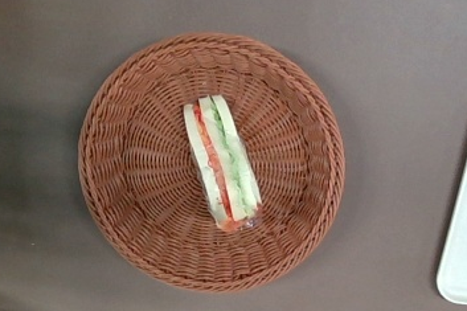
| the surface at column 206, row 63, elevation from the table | 23 mm. |
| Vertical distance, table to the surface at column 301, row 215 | 33 mm. |
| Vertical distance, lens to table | 600 mm. |
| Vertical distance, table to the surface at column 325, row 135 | 54 mm. |
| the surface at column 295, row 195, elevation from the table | 17 mm. |
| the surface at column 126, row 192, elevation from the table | 17 mm. |
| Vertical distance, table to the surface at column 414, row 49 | 0 mm. |
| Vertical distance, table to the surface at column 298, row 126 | 16 mm. |
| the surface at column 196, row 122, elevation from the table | 58 mm. |
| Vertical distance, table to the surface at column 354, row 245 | 0 mm. |
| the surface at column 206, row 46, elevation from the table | 55 mm. |
